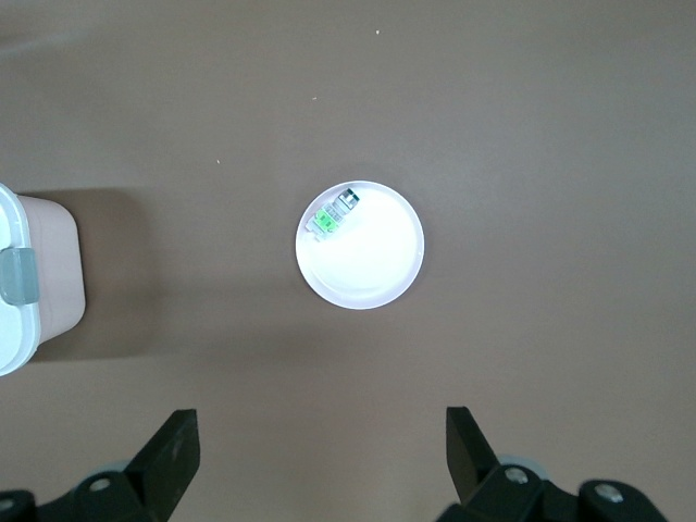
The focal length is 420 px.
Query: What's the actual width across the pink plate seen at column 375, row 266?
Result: About 187 millimetres.
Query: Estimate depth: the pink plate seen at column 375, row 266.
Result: About 620 millimetres.
